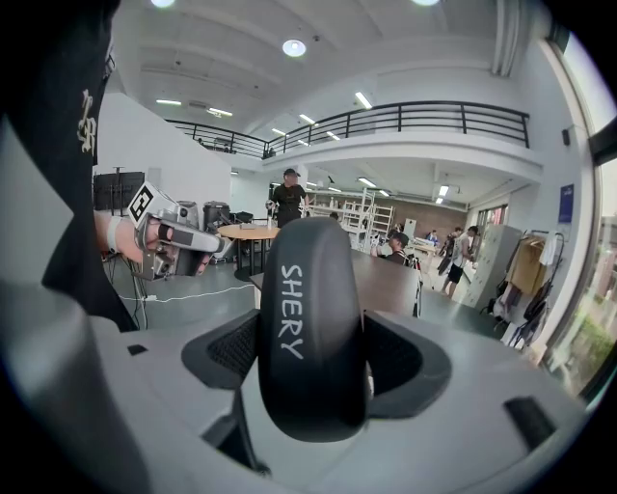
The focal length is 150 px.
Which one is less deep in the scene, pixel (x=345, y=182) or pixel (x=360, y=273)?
pixel (x=360, y=273)
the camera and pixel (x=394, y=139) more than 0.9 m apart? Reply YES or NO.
YES
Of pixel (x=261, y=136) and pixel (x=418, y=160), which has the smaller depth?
pixel (x=418, y=160)
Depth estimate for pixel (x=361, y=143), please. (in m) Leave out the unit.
2.59
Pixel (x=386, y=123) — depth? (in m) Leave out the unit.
2.39
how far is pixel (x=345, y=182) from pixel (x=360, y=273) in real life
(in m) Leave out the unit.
5.82
